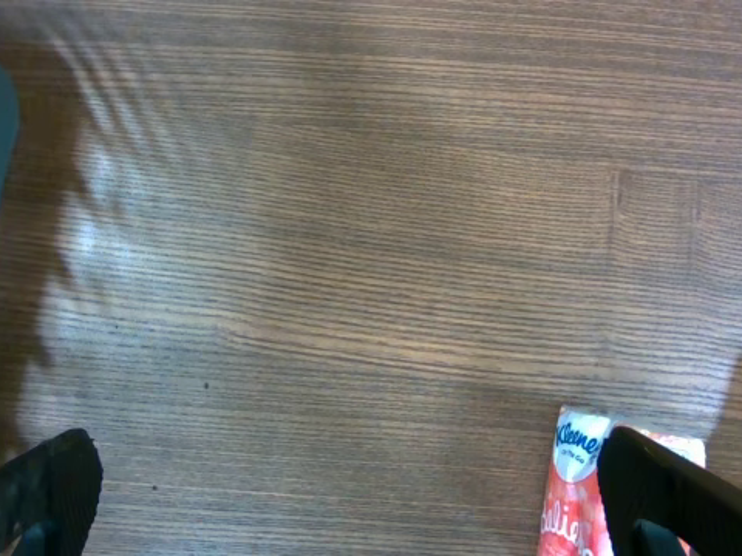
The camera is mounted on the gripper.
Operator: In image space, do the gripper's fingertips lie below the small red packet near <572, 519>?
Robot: No.
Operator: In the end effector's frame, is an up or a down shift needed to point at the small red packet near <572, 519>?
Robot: Move the gripper down.
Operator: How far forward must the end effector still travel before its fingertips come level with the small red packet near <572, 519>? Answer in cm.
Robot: 4.9 cm from the fingertips.
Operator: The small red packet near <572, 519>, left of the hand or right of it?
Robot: From what I can see, right.
